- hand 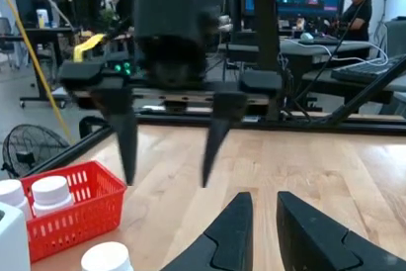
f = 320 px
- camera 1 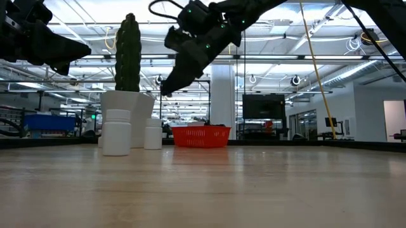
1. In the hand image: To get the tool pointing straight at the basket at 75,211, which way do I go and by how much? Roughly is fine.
Left 19 cm and down 14 cm.
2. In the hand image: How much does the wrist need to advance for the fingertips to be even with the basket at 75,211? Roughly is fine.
Approximately 22 cm.
